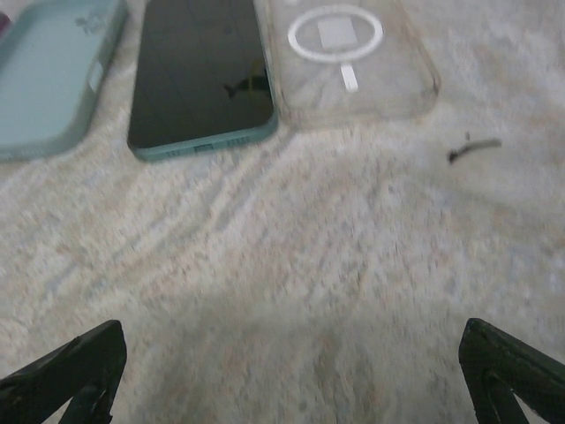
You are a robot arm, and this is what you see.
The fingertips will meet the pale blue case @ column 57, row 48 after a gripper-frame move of 15.4 centimetres to the left, 7.2 centimetres up and 17.6 centimetres forward.
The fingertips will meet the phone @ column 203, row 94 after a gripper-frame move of 4.4 centimetres to the left, 5.1 centimetres up and 10.6 centimetres forward.
